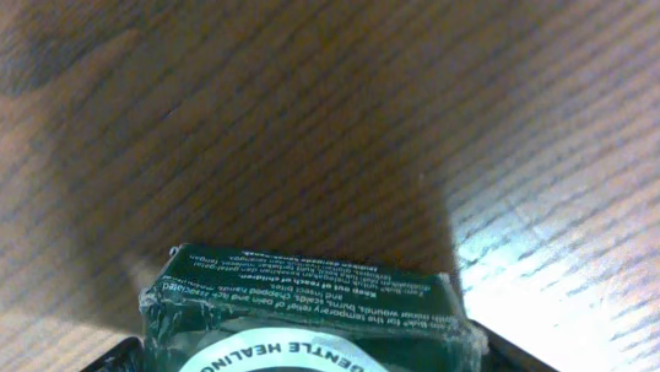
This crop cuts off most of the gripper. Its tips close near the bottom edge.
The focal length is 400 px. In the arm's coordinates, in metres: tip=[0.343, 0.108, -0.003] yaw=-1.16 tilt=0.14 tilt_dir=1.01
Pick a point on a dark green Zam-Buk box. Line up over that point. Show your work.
Dark green Zam-Buk box: pixel (307, 348)
Going straight down, the gripper lands at: (290, 365)
Error right in the image ≈ 0.005 m
Error up in the image ≈ 0.019 m
Image right, in the arm's axes = (cos(yaw), sin(yaw)) = (cos(-1.16), sin(-1.16)) = (0.399, -0.917)
Image up, in the arm's axes = (-sin(yaw), cos(yaw)) = (0.917, 0.399)
Move = error right × image right + error up × image up = 0.005 × (0.399, -0.917) + 0.019 × (0.917, 0.399) = (0.019, 0.003) m
Goal = tip + move = (0.343, 0.108) + (0.019, 0.003) = (0.362, 0.111) m
Distance to move = √(0.019² + 0.003²) = 0.019 m
Lined up before moving (within 0.02 m)? 0.019 < 0.02, so yes
